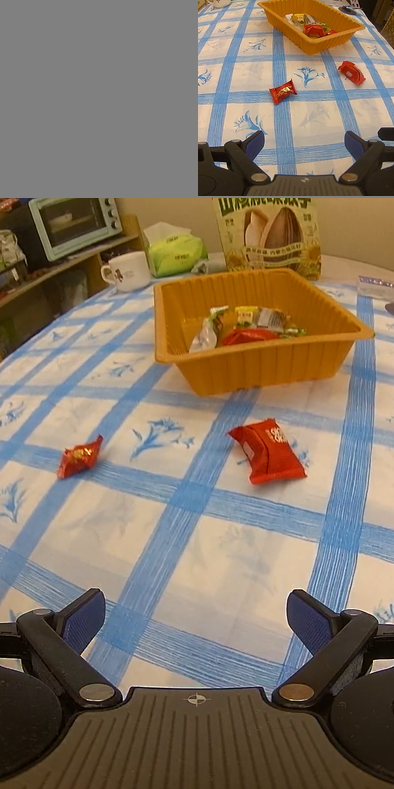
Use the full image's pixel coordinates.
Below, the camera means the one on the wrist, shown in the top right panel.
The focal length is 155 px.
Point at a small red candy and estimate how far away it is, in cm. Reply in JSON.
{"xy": [283, 93], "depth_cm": 27.8}
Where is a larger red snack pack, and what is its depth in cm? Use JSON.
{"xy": [351, 72], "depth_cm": 33.3}
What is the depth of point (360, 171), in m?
0.062
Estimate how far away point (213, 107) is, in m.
0.253
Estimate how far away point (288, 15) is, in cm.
44.7
